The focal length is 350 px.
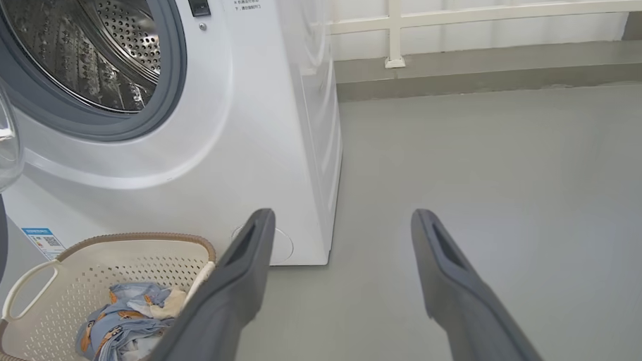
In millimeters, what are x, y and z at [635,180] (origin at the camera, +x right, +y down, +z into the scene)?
(658, 2, 693)

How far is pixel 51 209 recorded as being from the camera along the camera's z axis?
1.965ft

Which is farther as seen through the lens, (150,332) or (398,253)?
(398,253)

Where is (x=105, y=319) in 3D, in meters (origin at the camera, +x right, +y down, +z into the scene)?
(-0.317, 0.204, 0.523)

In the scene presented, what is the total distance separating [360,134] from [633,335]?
71.8 centimetres

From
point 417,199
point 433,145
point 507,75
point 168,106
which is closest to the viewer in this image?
point 168,106

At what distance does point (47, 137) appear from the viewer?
52.5 centimetres

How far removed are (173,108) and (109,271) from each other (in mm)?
332

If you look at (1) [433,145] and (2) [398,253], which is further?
(1) [433,145]

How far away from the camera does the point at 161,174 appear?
0.540m

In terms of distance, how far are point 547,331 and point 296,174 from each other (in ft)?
1.370

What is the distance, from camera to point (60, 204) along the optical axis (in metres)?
0.589

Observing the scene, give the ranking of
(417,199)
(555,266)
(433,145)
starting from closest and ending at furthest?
(555,266) → (417,199) → (433,145)

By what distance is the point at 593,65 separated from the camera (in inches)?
40.02

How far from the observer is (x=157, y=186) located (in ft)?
1.767

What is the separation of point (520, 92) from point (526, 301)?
795mm

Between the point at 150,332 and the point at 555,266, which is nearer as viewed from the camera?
the point at 150,332

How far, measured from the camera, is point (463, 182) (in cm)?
76.8

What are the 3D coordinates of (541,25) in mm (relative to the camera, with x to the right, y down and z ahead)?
(783, -551, 1172)

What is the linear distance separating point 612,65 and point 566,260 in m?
0.815

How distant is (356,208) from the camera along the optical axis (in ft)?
2.461

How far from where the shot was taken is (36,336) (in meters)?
0.509

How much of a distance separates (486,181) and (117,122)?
715mm
